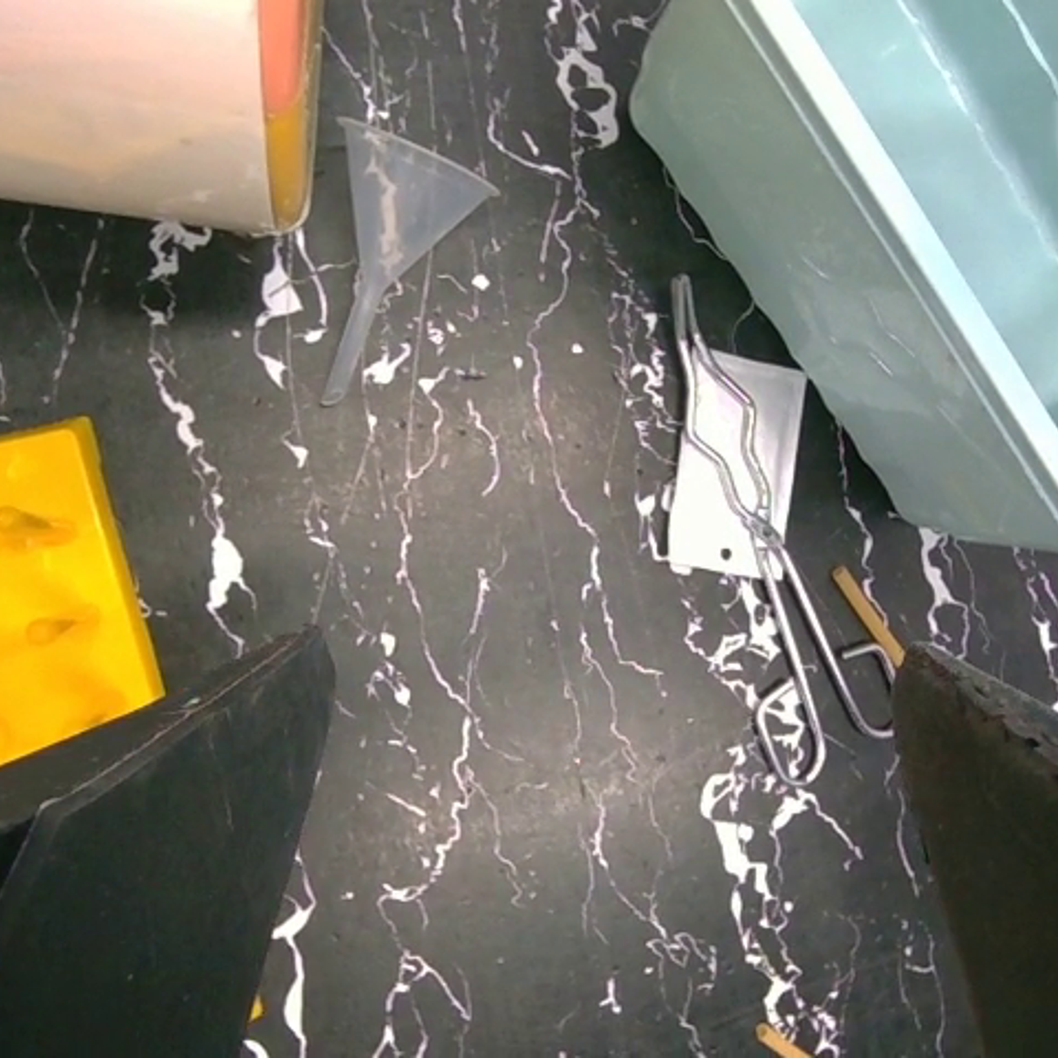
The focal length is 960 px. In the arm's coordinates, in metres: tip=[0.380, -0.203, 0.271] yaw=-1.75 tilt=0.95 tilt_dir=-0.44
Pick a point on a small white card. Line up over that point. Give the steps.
Small white card: at (737, 474)
Where the gripper would land: (404, 596)
Error right in the image: about 0.147 m
Error up in the image: about 0.053 m
Image right, in the arm's axes = (cos(yaw), sin(yaw)) = (cos(-1.75), sin(-1.75)) = (-0.178, -0.984)
Image up, in the arm's axes = (-sin(yaw), cos(yaw)) = (0.984, -0.178)
Move = error right * image right + error up * image up = 0.147 * (-0.178, -0.984) + 0.053 * (0.984, -0.178) = (0.026, -0.154) m
Target = tip + move = (0.380, -0.203) + (0.026, -0.154) = (0.406, -0.357) m
Length of the move = sqrt(0.026^2 + (-0.154)^2) = 0.156 m
Lined up before the move (within 0.02 m)? 0.156 >= 0.02, so no
